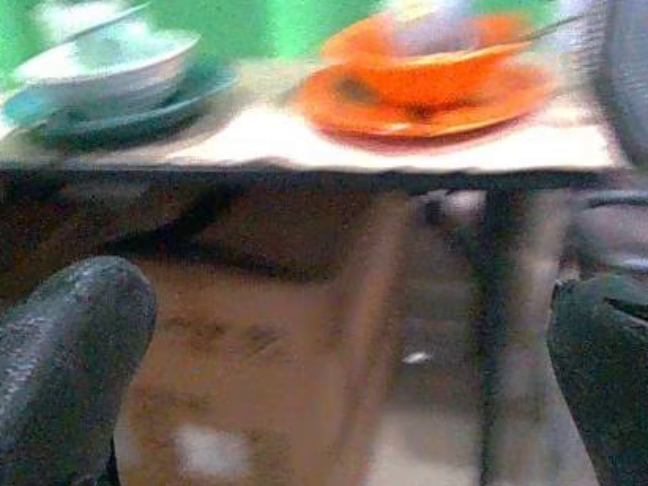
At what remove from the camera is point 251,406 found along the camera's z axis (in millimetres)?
812

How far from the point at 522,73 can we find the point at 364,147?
18.5cm

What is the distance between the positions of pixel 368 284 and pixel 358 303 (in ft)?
0.131

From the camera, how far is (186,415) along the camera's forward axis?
2.788ft

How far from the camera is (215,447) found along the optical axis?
86.7cm

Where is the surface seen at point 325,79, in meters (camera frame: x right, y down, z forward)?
(0.001, -0.161, 0.634)

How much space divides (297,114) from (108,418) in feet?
1.709

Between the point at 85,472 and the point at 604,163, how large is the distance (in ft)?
1.437

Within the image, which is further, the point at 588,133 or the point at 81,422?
the point at 588,133

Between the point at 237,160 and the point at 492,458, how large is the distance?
0.413 metres

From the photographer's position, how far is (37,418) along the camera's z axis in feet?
0.210

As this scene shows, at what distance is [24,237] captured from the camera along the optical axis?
0.879 meters

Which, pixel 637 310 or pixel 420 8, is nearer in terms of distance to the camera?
pixel 637 310

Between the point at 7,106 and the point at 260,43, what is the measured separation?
1.091 ft

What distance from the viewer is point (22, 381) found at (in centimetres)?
6.4

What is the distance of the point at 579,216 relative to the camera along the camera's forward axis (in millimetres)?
929

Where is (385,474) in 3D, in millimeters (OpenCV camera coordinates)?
(96, 365, 1019)

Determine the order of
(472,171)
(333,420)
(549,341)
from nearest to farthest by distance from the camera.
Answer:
(549,341)
(472,171)
(333,420)

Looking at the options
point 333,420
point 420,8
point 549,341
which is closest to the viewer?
point 549,341

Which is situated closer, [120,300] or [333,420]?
[120,300]

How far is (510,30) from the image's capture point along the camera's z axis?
590 mm

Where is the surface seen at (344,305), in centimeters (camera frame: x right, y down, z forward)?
(2.4, 7.6, 78.2)

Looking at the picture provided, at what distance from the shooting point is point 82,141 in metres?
0.545
